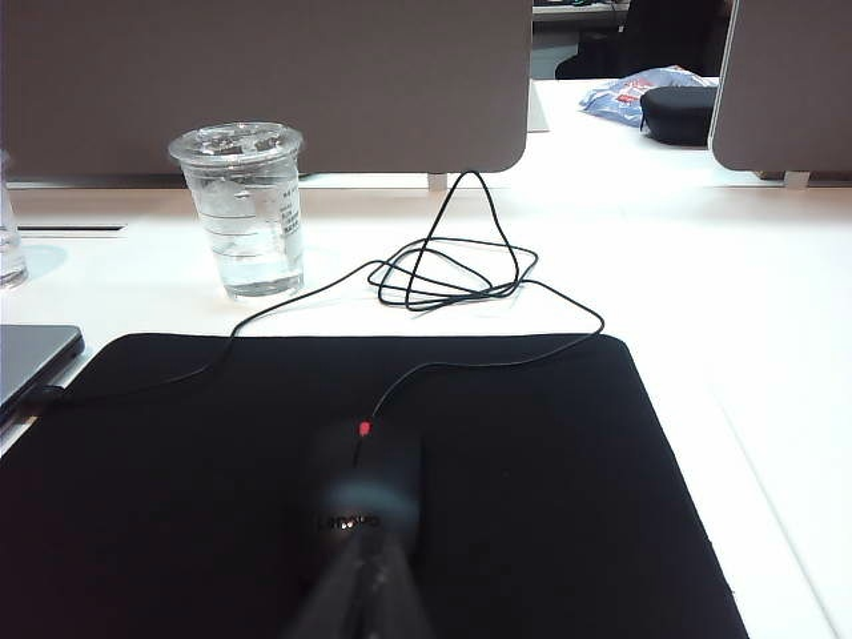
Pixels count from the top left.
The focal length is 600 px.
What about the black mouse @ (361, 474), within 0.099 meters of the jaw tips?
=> no
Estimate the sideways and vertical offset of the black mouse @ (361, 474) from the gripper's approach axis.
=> left: 0.026 meters, down: 0.118 meters
